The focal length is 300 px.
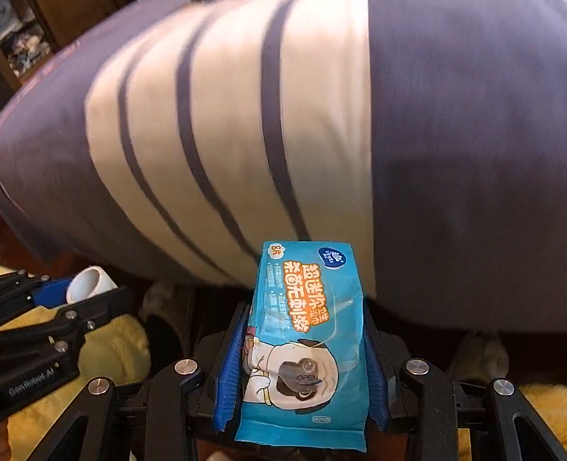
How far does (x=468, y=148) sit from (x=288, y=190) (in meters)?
0.09

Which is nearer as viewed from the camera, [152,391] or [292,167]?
[152,391]

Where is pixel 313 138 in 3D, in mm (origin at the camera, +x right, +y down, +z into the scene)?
(14, -42, 133)

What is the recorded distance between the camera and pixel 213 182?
172mm

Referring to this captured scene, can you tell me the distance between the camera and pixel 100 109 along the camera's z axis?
17.2 centimetres

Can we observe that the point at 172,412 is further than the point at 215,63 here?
No

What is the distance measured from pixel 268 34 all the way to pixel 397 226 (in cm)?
12.2

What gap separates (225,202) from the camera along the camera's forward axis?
18.3 cm

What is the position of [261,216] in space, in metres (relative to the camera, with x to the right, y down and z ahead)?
(-0.013, -0.009, 0.185)

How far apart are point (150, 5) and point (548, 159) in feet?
2.39

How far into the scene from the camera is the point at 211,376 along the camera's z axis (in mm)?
72

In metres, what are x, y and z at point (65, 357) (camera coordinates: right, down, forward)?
(-0.100, 0.056, 0.100)

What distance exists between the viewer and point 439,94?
0.11m

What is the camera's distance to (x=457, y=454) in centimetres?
3.9

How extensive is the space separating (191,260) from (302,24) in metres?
0.23

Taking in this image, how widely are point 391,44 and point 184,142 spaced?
0.394ft

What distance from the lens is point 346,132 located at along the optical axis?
0.414ft

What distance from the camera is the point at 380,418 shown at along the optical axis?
65 mm

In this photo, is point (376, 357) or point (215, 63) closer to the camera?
point (376, 357)

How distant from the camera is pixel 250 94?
0.446 feet

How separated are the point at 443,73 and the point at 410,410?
0.419 feet

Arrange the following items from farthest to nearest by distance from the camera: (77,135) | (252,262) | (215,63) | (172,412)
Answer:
1. (252,262)
2. (77,135)
3. (215,63)
4. (172,412)

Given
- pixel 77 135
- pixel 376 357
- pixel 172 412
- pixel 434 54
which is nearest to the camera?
pixel 172 412
